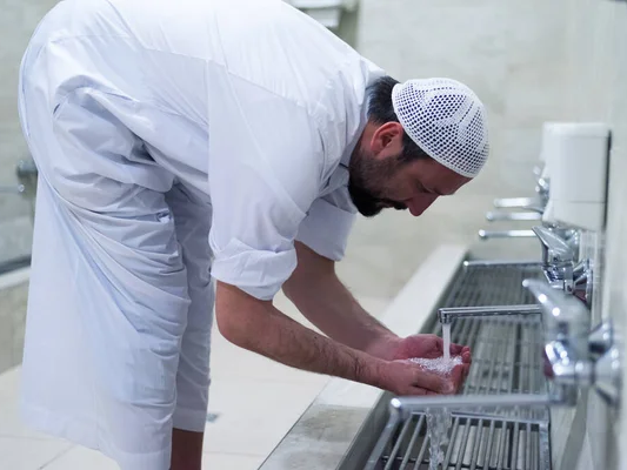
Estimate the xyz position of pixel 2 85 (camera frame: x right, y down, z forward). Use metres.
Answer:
(-1.30, -0.63, 3.47)

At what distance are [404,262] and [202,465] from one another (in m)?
1.98

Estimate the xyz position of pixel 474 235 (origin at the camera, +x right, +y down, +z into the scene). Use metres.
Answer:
(0.75, 0.00, 3.83)

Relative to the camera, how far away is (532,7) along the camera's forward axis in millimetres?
3622

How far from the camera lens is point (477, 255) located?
3784mm

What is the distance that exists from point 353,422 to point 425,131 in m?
0.57

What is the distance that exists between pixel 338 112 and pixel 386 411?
696 mm

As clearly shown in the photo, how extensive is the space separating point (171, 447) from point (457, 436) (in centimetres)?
58

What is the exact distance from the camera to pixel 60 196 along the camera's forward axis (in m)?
1.55

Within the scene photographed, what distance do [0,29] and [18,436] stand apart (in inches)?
71.0

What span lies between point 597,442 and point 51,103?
1.07 meters

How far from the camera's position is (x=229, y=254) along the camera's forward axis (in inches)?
51.4

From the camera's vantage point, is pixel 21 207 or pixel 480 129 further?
pixel 21 207

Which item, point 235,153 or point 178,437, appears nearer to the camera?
point 235,153

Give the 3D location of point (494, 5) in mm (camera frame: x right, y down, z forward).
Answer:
(810, -1028, 3668)

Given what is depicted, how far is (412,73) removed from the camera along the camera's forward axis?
3.82 metres

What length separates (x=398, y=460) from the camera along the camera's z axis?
1497 mm

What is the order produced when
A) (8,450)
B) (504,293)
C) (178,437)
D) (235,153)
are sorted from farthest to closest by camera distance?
1. (504,293)
2. (8,450)
3. (178,437)
4. (235,153)

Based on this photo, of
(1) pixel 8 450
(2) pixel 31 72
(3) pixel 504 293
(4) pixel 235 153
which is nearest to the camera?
(4) pixel 235 153

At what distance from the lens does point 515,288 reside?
2.85 m

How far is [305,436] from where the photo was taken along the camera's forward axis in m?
1.49

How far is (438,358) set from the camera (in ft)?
4.98
